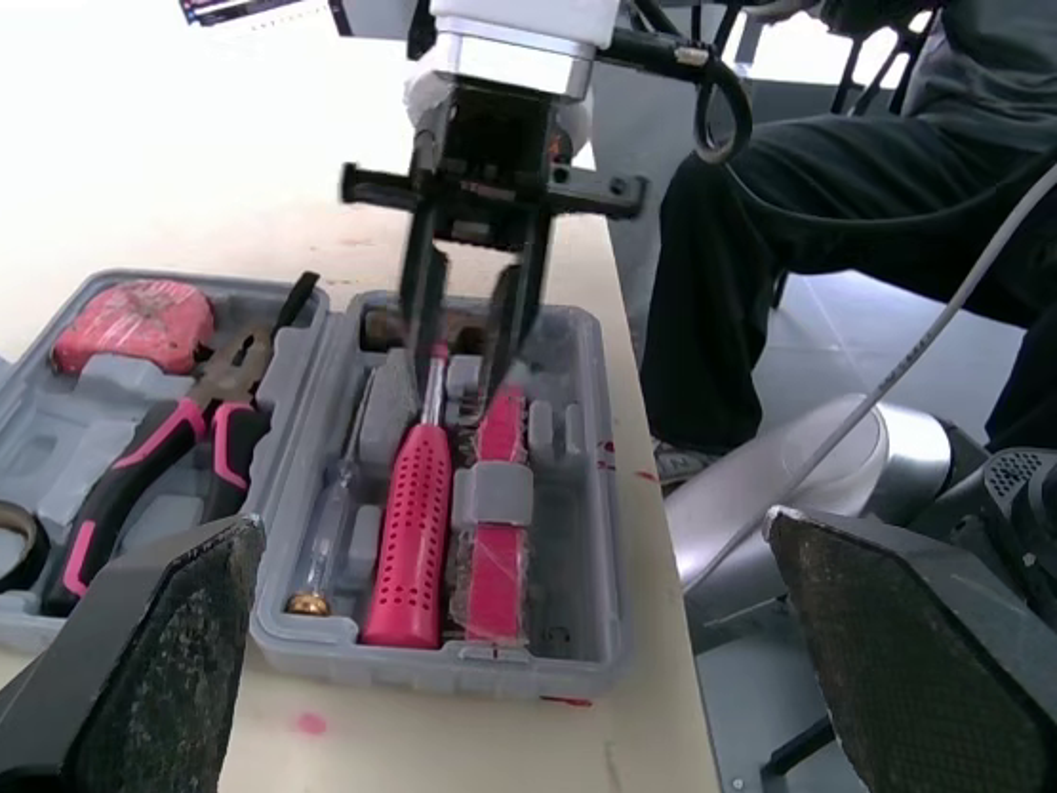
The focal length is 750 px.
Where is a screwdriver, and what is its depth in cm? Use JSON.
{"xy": [402, 620], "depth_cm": 22.4}
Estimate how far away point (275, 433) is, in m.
0.277
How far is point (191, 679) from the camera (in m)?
0.076
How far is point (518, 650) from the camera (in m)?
0.220
